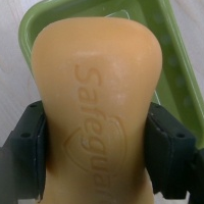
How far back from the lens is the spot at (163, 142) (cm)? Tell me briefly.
From the lens, the spot at (163, 142) is about 7.5 centimeters away.

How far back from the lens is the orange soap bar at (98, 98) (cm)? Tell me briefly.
From the lens, the orange soap bar at (98, 98) is about 7.1 centimeters away.

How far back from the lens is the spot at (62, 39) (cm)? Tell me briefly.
From the lens, the spot at (62, 39) is about 7.1 centimeters away.

